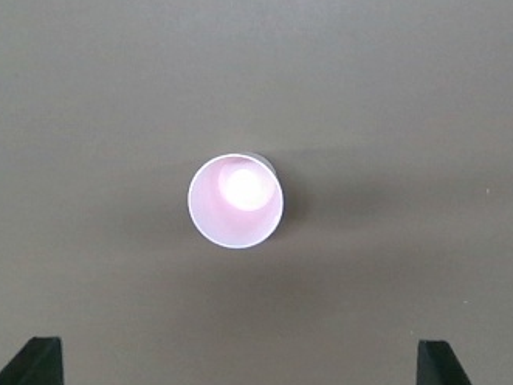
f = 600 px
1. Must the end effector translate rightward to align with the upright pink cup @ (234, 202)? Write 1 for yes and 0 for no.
0
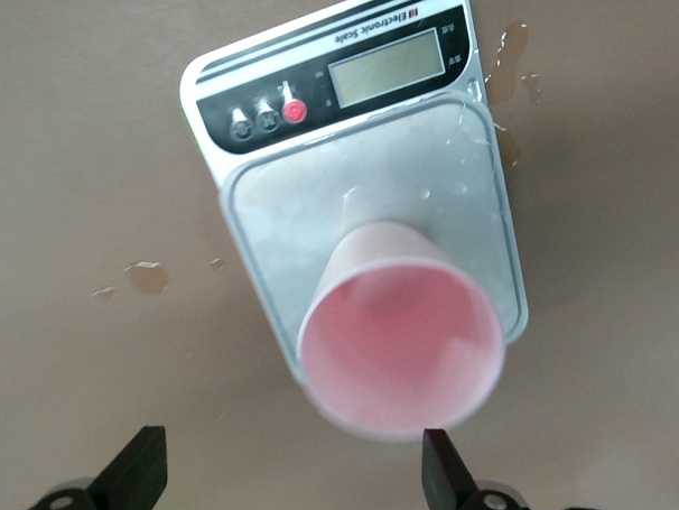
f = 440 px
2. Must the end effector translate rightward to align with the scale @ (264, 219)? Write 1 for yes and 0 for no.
0
